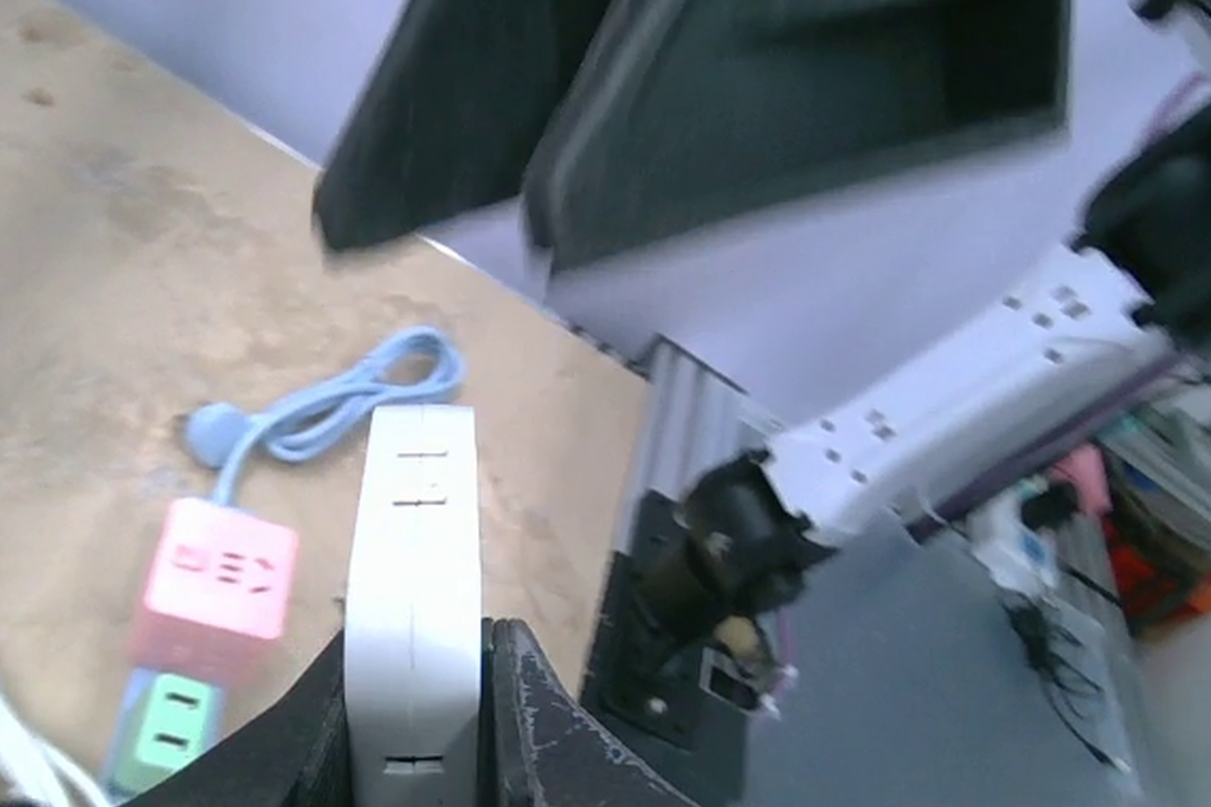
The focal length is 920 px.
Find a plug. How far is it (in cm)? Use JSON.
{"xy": [207, 629], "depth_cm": 39.1}
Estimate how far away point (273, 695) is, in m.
0.477
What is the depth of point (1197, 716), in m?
1.010
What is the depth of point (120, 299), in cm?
57.6
